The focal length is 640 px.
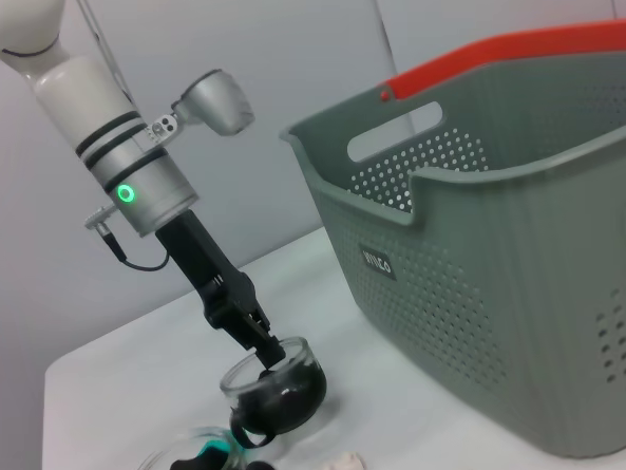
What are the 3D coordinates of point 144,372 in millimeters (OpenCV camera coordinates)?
(-188, 153, 715)

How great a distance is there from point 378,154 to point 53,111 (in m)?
0.32

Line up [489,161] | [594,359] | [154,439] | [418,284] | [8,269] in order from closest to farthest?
[594,359]
[418,284]
[154,439]
[489,161]
[8,269]

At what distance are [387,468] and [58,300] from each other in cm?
56.5

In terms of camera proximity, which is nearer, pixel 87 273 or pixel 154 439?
pixel 154 439

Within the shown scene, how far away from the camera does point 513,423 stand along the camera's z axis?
1.368 feet

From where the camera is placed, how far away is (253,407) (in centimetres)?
46.3

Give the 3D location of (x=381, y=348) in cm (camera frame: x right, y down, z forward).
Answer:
(6.3, 10.3, 58.4)

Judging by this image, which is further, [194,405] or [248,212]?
[248,212]

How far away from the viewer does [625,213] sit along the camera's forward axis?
1.076ft

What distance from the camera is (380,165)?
2.176 ft

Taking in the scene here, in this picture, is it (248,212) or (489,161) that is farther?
(248,212)

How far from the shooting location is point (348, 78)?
90.6 cm

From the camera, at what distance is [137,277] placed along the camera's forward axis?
34.44 inches

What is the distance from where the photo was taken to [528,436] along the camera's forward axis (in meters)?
0.41

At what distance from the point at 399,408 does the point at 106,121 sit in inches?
12.12

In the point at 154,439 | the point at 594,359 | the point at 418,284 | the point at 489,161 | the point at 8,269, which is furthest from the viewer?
the point at 8,269

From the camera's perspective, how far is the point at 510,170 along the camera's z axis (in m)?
0.31

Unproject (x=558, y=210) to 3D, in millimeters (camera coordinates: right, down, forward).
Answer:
(121, -12, 317)

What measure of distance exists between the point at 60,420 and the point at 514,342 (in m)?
0.52

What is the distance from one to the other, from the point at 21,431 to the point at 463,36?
2.556 ft

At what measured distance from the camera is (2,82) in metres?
0.76

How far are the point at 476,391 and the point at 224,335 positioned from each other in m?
0.35
